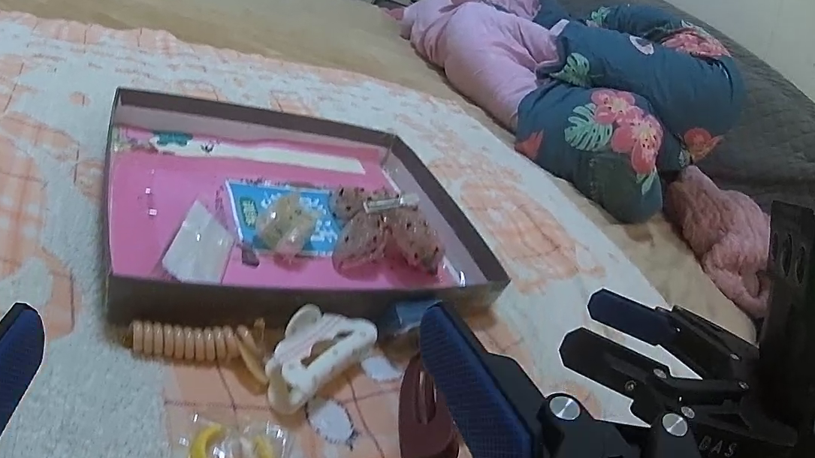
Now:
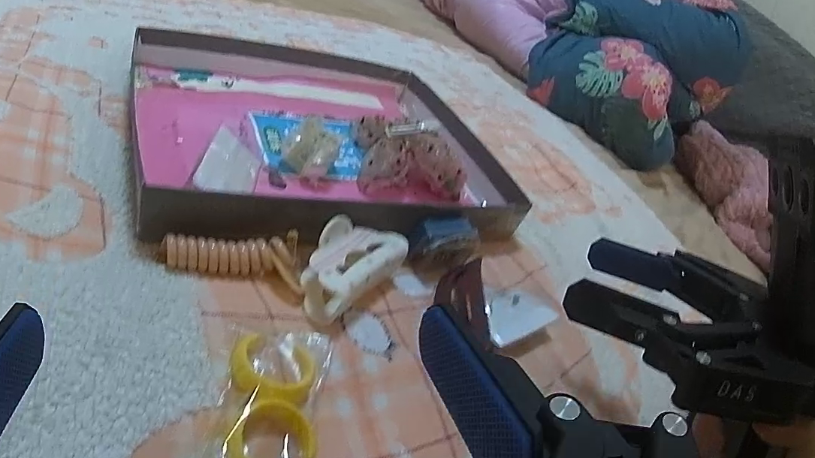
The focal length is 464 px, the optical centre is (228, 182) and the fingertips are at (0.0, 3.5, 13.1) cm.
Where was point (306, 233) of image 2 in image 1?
[274, 319]
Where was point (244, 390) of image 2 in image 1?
out of view
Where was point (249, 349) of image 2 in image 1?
[209, 440]
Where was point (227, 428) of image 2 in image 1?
out of view
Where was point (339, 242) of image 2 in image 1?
[306, 332]
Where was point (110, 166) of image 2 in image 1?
[82, 239]
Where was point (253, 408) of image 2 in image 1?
out of view
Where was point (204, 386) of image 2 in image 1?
out of view
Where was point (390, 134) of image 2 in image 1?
[368, 209]
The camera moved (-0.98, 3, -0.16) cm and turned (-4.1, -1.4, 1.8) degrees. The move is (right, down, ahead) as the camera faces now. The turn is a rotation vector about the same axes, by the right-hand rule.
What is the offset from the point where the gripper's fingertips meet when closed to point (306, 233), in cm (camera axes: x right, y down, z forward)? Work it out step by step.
In image 1: (274, 319)
Lens distortion: too large to triangulate
Depth by eye: about 26.5 cm
Right of the camera = (x - centre x) * depth / focal length = (306 - 228) * 26.5 / 464 = 4.5 cm
Down from the camera = (y - centre y) * depth / focal length = (233 - 182) * 26.5 / 464 = 2.9 cm
Offset = (right, down, depth) - fingertips = (4.5, 2.9, 26.5) - (0.0, 3.5, 13.1) = (4.5, -0.6, 13.4) cm
Would the fingertips close on that exact spot? no
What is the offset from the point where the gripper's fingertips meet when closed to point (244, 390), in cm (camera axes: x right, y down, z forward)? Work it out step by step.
In image 1: out of view, so can't triangulate
Depth by eye: about 18.2 cm
Right of the camera: about 0.7 cm
Down from the camera: about 8.8 cm
Offset = (right, down, depth) - fingertips = (0.7, 8.8, 18.2) - (0.0, 3.5, 13.1) = (0.7, 5.3, 5.1) cm
Would the fingertips close on that exact spot? no
